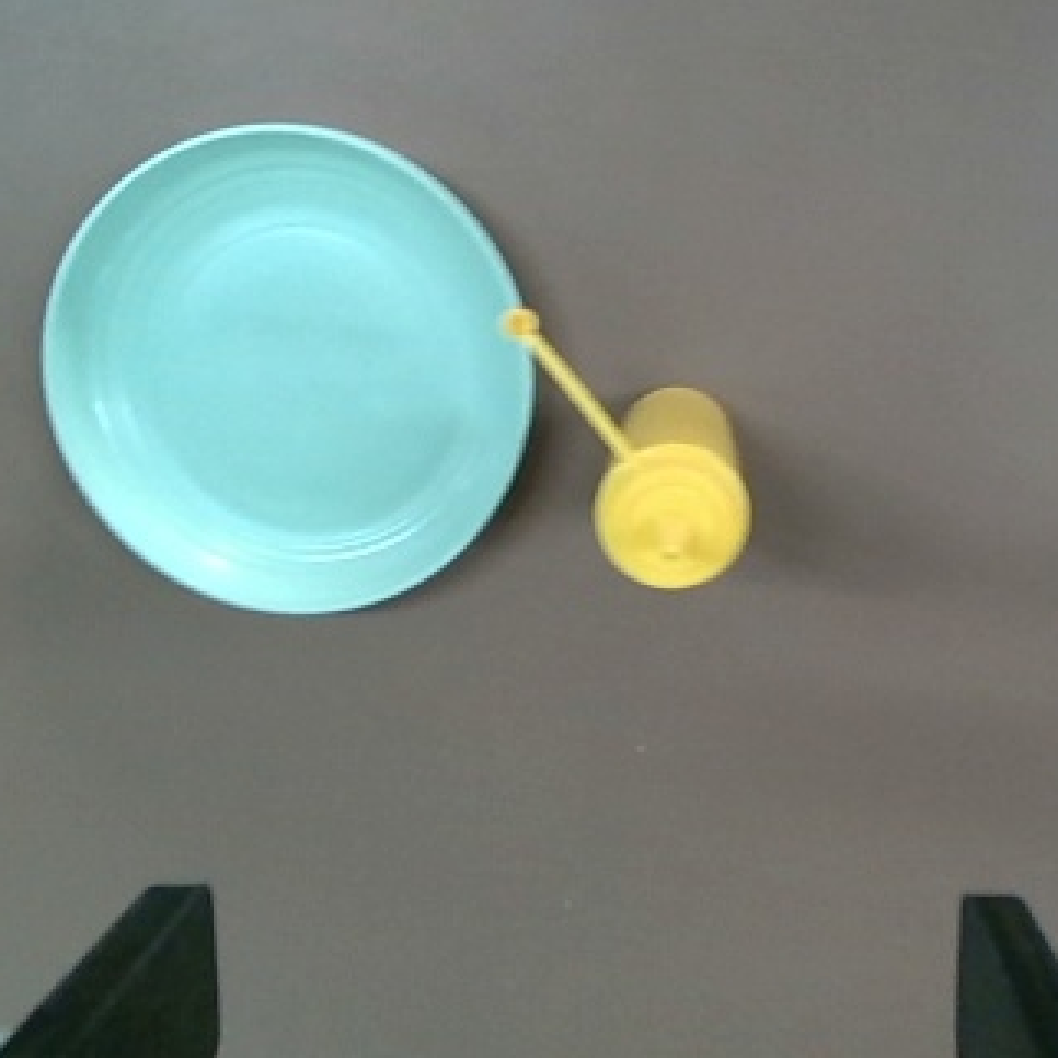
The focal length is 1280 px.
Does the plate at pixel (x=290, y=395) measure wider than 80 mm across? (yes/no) Yes
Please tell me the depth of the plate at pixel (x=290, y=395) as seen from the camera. Approximately 534 mm
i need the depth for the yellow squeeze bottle Approximately 393 mm
